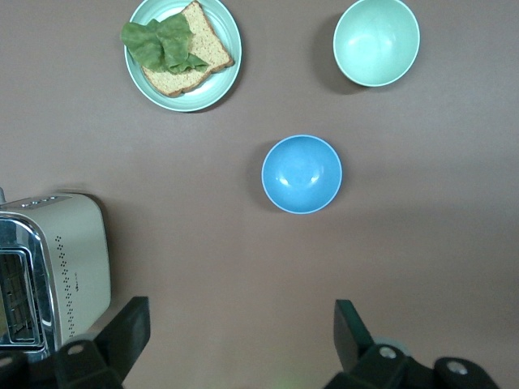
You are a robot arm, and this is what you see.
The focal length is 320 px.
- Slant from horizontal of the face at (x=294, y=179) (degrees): 4 degrees
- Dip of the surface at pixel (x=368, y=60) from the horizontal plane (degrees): 5 degrees
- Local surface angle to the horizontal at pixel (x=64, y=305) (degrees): 86 degrees
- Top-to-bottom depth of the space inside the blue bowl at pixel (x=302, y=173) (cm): 4.6 centimeters
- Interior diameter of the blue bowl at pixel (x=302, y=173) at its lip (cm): 12.6 centimeters
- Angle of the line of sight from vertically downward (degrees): 10 degrees
